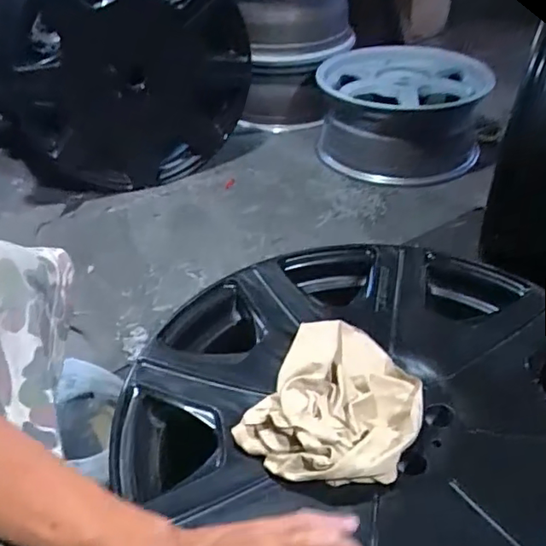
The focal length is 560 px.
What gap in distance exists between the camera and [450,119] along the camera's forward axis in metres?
1.393

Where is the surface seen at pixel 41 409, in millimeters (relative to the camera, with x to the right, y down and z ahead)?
(-179, 105, 432)

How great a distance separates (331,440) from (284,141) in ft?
4.401

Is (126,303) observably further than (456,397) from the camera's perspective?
Yes

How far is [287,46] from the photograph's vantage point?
1.610m

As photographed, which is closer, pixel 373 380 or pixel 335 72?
pixel 373 380

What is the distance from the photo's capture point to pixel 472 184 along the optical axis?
139.3 centimetres

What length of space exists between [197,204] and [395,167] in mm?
520

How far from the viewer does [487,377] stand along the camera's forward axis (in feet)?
2.015

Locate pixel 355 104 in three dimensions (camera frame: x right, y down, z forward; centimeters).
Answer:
(20.3, -41.5, 138.0)

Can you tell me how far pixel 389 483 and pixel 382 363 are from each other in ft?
0.491

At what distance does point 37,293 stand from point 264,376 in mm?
255

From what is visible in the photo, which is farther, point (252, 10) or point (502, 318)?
point (252, 10)

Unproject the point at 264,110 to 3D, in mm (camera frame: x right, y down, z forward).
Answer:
(-25, -503, 1734)

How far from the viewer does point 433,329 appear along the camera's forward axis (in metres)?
0.691

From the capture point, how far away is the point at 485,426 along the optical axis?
1.869ft

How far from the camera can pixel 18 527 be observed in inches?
13.59

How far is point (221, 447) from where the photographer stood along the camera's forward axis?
545mm

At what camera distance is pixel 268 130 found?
5.768ft

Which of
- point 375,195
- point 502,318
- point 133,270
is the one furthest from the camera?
point 375,195

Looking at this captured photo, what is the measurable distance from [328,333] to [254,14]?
1.181 m

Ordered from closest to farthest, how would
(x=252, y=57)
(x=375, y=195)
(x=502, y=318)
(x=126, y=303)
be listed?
(x=502, y=318) → (x=126, y=303) → (x=375, y=195) → (x=252, y=57)

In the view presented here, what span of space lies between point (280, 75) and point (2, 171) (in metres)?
0.833
